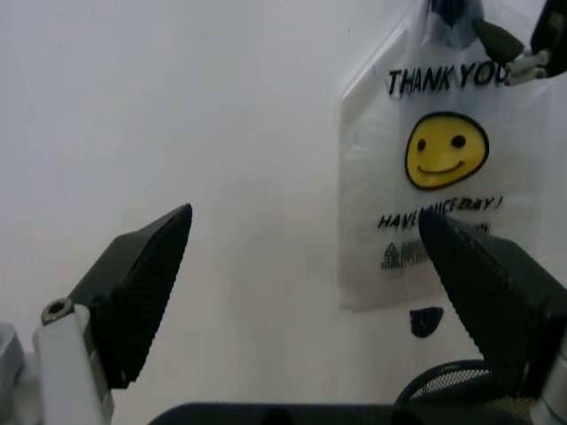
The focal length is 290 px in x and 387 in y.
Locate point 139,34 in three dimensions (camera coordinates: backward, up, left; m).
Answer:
(-0.345, 0.164, 0.171)

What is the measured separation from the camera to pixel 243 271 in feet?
1.438

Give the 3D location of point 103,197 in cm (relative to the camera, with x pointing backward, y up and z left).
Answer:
(-38.3, 1.8, 23.7)

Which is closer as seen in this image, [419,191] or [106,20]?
[106,20]

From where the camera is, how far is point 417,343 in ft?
1.714

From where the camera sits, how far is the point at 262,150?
400mm

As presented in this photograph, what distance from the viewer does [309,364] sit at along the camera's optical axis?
1.633ft

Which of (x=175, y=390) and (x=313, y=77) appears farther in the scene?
(x=175, y=390)

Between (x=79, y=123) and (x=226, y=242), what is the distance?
217mm

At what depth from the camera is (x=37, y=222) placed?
0.378m

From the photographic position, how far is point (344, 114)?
39.9 centimetres

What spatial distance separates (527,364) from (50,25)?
18.12 inches

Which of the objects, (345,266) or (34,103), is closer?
(34,103)

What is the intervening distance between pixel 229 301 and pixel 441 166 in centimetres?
35.6

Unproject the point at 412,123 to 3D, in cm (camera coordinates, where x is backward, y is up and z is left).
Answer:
(-40.9, 9.8, -18.7)

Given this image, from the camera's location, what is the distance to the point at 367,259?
456 mm

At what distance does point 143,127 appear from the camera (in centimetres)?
37.0

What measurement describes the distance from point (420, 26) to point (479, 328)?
1.253 feet

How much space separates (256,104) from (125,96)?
16.4 cm

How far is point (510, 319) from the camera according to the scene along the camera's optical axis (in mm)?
78

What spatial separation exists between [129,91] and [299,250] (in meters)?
0.280
